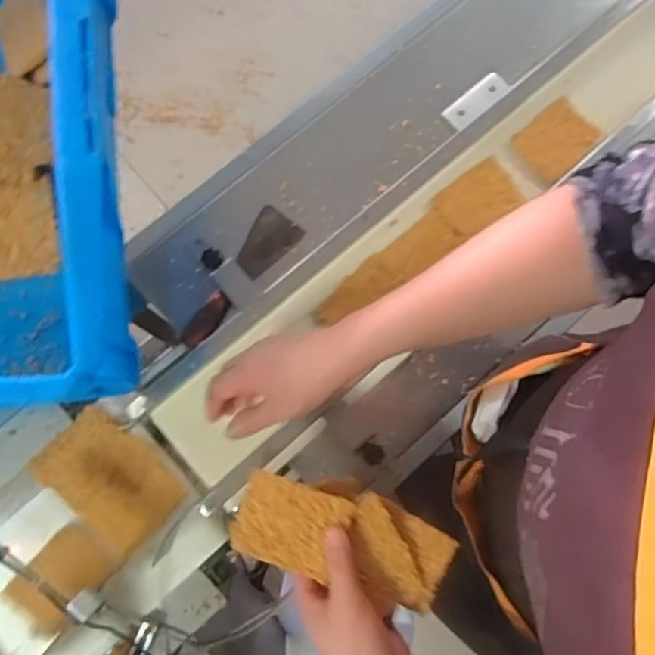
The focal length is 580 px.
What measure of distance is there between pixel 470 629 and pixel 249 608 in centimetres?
33.0

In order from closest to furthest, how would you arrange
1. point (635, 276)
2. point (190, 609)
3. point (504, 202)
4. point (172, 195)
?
point (635, 276) < point (190, 609) < point (504, 202) < point (172, 195)

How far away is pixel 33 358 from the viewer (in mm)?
520

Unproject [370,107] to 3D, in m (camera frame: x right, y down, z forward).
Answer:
(0.050, -0.253, 0.670)

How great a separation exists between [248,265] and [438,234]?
0.21 metres

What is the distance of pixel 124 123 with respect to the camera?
1.40m

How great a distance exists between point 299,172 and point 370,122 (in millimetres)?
104

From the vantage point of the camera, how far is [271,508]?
1.565 feet

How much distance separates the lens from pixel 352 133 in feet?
2.17

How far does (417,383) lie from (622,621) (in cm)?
40.5

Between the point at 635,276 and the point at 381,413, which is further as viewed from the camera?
the point at 381,413

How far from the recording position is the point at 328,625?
0.44 meters

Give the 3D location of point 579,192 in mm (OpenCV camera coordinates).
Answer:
(168, -90, 390)

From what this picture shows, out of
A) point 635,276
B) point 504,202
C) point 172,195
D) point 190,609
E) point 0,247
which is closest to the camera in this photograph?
point 635,276

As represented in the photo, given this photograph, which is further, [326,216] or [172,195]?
[172,195]

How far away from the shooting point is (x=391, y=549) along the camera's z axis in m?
0.48

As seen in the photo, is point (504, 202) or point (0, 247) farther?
point (504, 202)

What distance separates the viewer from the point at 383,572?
47.6 cm

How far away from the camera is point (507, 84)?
685 millimetres

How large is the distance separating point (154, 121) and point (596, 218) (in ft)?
4.14

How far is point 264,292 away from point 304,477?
0.20 m

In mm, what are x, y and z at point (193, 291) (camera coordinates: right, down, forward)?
(-145, -39, 631)

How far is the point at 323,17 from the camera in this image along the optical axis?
4.850 feet
